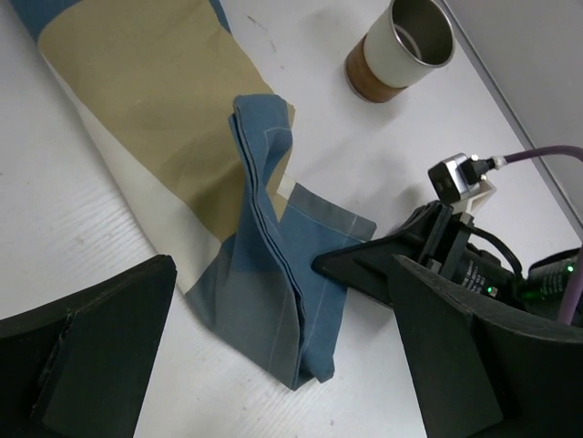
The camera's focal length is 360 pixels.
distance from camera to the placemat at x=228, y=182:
0.277 m
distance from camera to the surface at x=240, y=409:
0.273 m
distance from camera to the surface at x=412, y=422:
0.341 m
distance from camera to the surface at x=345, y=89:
0.376 m
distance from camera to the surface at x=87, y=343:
0.088 m
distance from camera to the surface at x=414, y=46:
0.359 m
